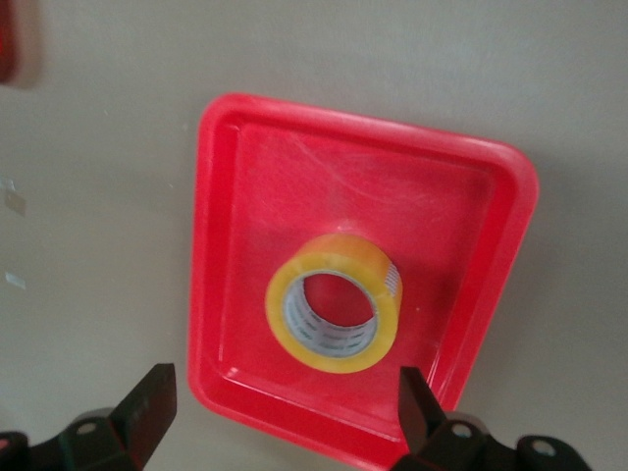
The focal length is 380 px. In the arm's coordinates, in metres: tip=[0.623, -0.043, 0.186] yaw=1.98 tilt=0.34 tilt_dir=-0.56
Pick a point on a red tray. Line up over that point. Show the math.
Red tray: pixel (290, 174)
Where the gripper would land: (351, 262)
Gap right in the picture ~ -0.063 m
Gap up in the picture ~ 0.059 m
Picture right, in the arm's axes = (cos(yaw), sin(yaw)) = (cos(1.98), sin(1.98)) = (-0.398, 0.917)
Picture up, in the arm's axes = (-sin(yaw), cos(yaw)) = (-0.917, -0.398)
Move = gap right * picture right + gap up * picture up = -0.063 * (-0.398, 0.917) + 0.059 * (-0.917, -0.398) = (-0.029, -0.081) m
Goal = tip + move = (0.623, -0.043) + (-0.029, -0.081) = (0.594, -0.124) m
Length of the move = sqrt((-0.029)**2 + (-0.081)**2) = 0.086 m
Lined up before the move (within 0.02 m)? 0.086 >= 0.02, so no
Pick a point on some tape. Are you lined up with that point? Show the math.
Tape: pixel (328, 347)
Where the gripper would land: (351, 262)
Gap right in the picture ~ -0.022 m
Gap up in the picture ~ -0.088 m
Picture right, in the arm's axes = (cos(yaw), sin(yaw)) = (cos(1.98), sin(1.98)) = (-0.398, 0.917)
Picture up, in the arm's axes = (-sin(yaw), cos(yaw)) = (-0.917, -0.398)
Move = gap right * picture right + gap up * picture up = -0.022 * (-0.398, 0.917) + (-0.088) * (-0.917, -0.398) = (0.089, 0.015) m
Goal = tip + move = (0.623, -0.043) + (0.089, 0.015) = (0.712, -0.028) m
Length of the move = sqrt(0.089**2 + 0.015**2) = 0.090 m
Lined up (within 0.02 m)? 0.090 >= 0.02, so no
